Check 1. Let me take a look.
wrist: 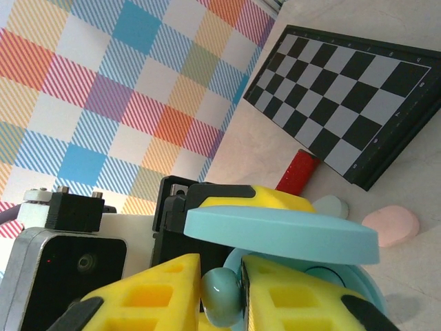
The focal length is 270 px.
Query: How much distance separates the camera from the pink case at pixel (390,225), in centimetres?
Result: about 31 centimeters
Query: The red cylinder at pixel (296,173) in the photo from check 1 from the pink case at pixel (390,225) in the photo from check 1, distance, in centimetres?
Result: about 16 centimeters
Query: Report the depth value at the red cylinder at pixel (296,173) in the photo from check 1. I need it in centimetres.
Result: about 44 centimeters
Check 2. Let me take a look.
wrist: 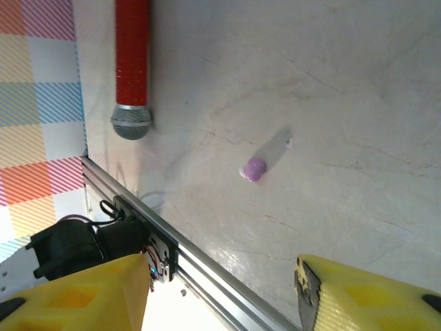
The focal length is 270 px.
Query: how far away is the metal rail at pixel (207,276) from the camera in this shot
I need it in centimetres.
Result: about 34 centimeters
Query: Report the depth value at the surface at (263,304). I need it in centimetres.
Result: about 27 centimeters
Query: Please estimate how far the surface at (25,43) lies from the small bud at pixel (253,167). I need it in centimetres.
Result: about 56 centimeters
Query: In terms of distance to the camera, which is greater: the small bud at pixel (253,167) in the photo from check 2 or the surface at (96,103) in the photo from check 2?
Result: the surface at (96,103) in the photo from check 2
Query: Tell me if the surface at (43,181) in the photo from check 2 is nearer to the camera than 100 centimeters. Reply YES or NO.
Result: YES
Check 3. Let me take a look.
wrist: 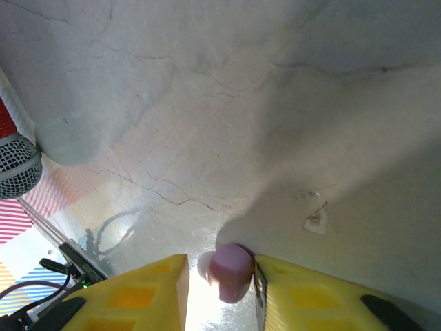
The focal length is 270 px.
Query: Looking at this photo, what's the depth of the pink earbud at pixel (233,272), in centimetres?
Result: about 8 centimeters
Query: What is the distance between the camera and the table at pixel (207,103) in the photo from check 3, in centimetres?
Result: about 7 centimeters
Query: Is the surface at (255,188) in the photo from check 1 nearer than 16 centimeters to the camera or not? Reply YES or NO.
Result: YES
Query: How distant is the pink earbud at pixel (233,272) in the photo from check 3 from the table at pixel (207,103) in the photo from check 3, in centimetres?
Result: about 5 centimeters
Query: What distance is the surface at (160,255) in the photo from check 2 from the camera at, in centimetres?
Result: about 41 centimeters
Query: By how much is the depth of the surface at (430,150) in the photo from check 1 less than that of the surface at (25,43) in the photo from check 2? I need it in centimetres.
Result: 20 centimeters
